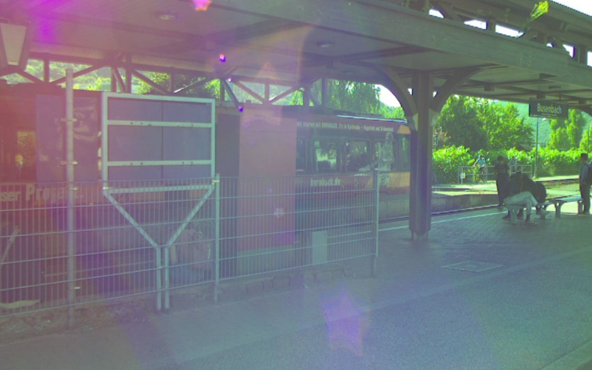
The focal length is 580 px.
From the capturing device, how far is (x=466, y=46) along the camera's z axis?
8.54 metres

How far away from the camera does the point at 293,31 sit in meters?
7.34

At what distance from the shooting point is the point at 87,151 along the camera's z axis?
4.93m

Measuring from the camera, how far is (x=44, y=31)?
745 centimetres

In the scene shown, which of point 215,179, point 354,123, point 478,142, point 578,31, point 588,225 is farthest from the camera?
point 478,142

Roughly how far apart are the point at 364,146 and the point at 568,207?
9692 millimetres

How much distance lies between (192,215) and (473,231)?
326 inches

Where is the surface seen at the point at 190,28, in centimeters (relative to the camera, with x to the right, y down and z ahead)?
(-134, -189, 715)

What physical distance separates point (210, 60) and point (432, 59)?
145 inches

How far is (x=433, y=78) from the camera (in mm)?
11094

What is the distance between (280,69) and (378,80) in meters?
2.47

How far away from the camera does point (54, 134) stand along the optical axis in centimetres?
475

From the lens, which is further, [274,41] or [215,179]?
[274,41]

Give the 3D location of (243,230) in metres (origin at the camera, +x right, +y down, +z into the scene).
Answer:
(-0.60, 0.49, 6.58)

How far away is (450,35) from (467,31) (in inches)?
16.4

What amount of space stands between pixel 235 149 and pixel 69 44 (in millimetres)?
3133

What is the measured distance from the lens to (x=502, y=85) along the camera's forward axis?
44.9 ft

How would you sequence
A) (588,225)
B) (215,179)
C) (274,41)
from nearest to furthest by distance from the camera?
(215,179) < (274,41) < (588,225)

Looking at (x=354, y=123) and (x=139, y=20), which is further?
(x=354, y=123)

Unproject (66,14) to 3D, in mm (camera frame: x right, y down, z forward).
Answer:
(-2724, -1953, 6664)

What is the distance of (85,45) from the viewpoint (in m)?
7.96

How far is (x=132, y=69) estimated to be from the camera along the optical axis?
2137 cm

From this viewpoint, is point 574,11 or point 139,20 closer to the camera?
point 139,20
